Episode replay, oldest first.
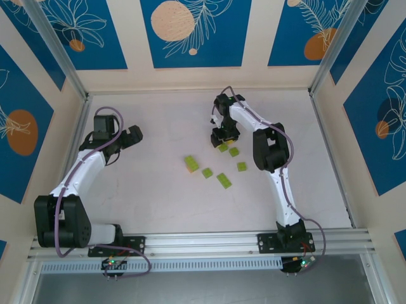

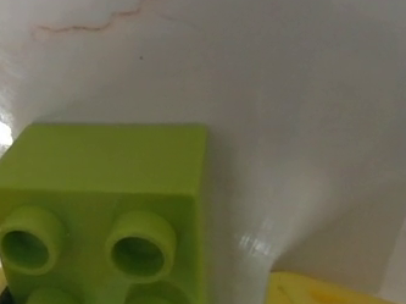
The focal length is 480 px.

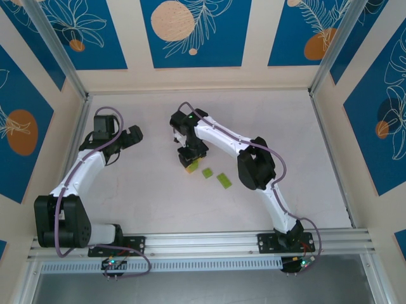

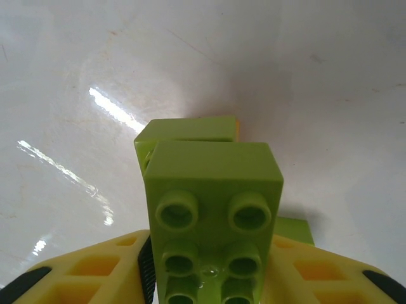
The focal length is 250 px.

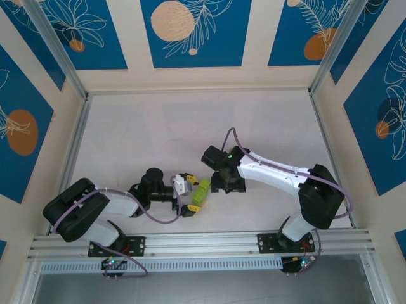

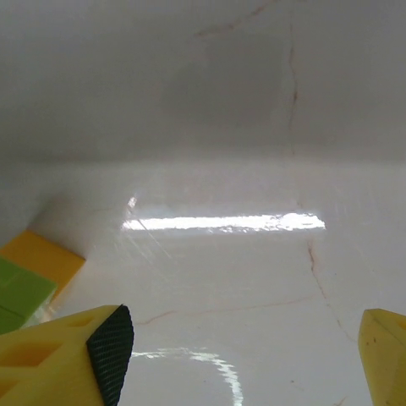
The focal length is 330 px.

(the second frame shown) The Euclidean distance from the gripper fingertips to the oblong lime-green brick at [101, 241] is 3.0 cm.
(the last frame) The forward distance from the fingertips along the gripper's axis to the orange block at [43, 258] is 5.5 cm.
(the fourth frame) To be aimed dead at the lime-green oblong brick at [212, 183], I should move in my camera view up.
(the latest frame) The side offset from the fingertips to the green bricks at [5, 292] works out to 9.0 cm left.
